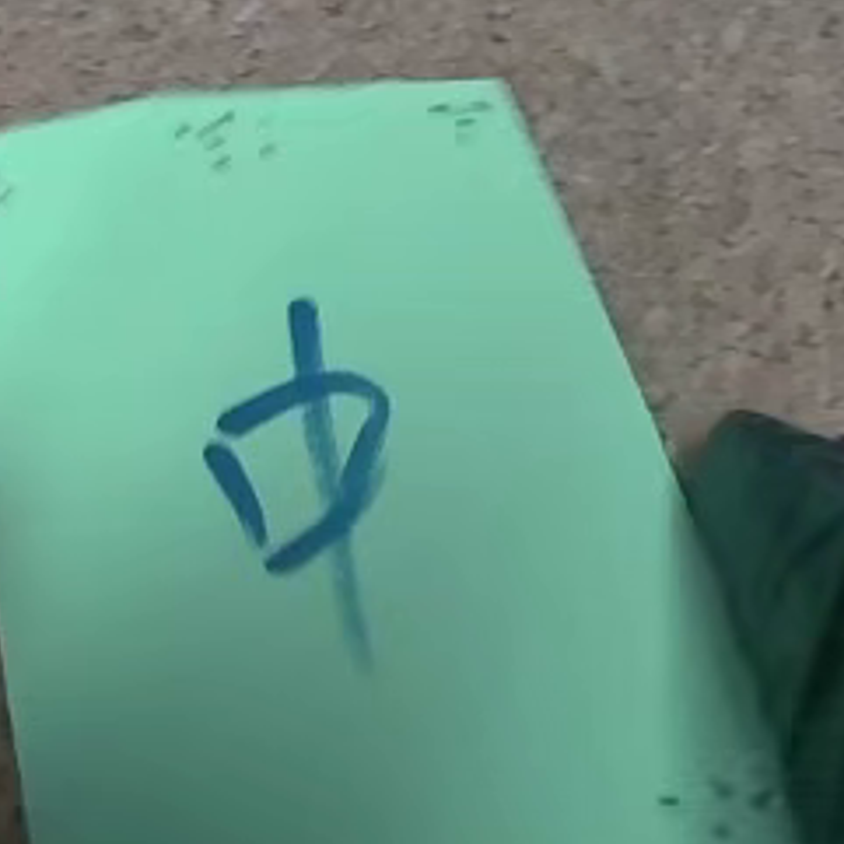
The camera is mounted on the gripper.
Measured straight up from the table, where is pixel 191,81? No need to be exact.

Its height is 0 centimeters.

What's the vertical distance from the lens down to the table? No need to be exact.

The camera is at 9 centimeters.

